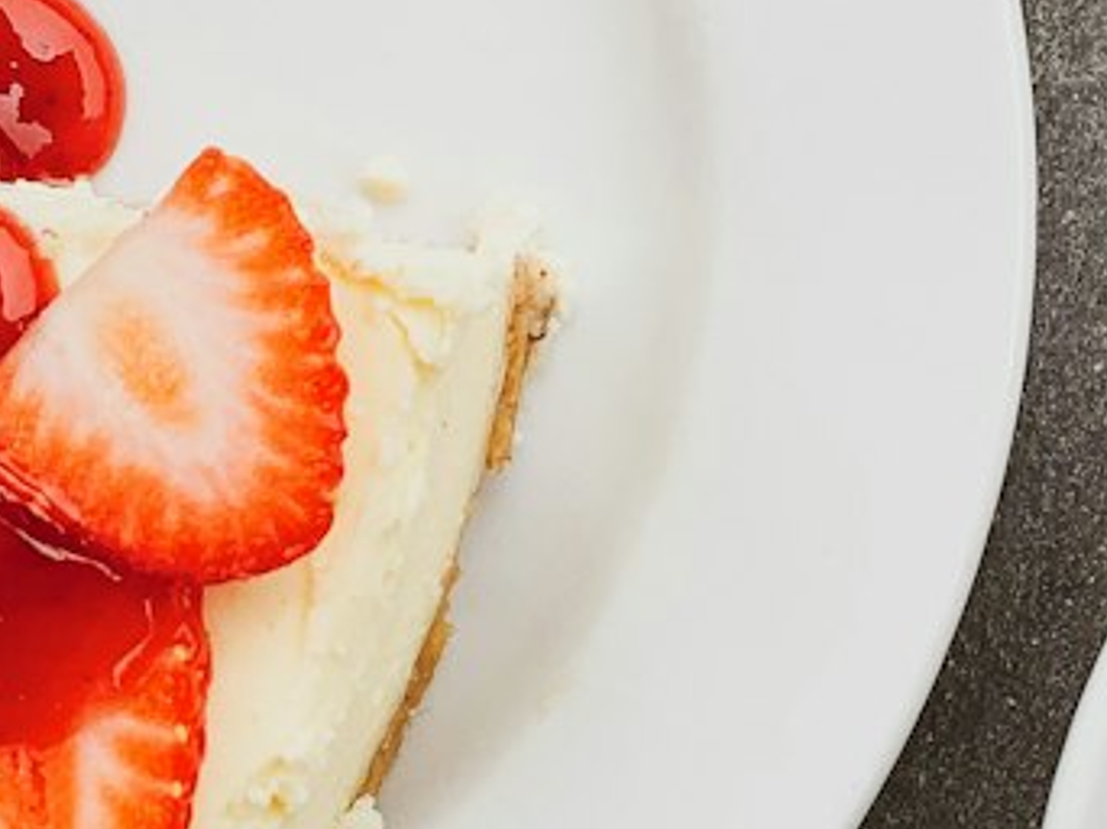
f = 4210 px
Say how far the point at <584, 720> is from the sliced strawberry at <182, 390>. In inches, please. Answer: 2.1in
how far is the point at <616, 69> from the slice of cheesecake at <354, 584> in real life
In inches, please. Answer: 2.4in
Work out how far the sliced strawberry at <182, 390> is from the camera's viewpoint. In inches, please. Answer: 15.8in
If I'm looking through this camera, how far away is the slice of cheesecake at <354, 584>? In inches, please. Answer: 16.1in
